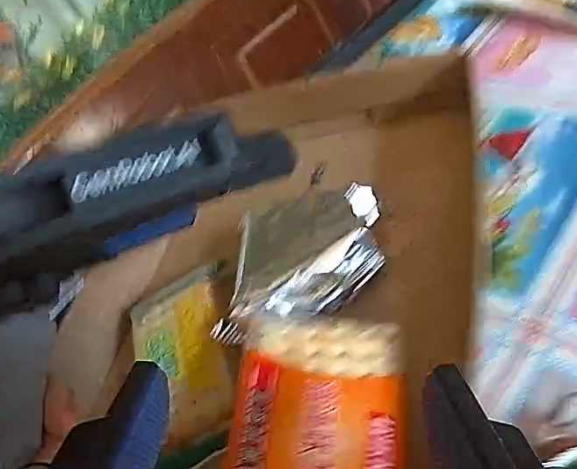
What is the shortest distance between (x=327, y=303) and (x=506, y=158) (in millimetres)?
128

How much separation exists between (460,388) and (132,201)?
0.085 meters

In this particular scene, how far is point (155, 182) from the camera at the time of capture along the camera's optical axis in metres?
0.129

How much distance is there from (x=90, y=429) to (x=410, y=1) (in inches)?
18.90

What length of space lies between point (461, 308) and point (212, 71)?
1.029 meters

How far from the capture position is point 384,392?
17.0 centimetres

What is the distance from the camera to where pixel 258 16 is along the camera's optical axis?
1.184 meters

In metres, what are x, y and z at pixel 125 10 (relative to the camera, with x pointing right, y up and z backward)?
(-0.348, 0.477, -1.042)

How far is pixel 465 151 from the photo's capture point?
270mm

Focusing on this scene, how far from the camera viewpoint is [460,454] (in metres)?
0.087

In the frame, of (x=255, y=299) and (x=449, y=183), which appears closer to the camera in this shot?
(x=255, y=299)

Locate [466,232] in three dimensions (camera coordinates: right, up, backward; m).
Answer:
(0.080, 0.001, -0.232)

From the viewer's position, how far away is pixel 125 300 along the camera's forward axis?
0.990 ft

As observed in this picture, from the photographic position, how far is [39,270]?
123mm

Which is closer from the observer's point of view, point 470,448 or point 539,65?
point 470,448

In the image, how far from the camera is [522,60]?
32.5cm

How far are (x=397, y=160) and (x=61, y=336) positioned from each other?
0.669ft

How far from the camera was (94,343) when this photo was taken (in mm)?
278

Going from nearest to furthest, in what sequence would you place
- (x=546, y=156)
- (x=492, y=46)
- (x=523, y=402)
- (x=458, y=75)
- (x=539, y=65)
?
(x=523, y=402) < (x=546, y=156) < (x=458, y=75) < (x=539, y=65) < (x=492, y=46)

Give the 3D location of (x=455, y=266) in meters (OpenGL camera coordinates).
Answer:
(0.071, -0.014, -0.222)

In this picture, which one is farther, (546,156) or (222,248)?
(222,248)

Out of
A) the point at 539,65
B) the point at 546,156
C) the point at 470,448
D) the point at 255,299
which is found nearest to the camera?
the point at 470,448

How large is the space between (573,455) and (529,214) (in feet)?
0.433
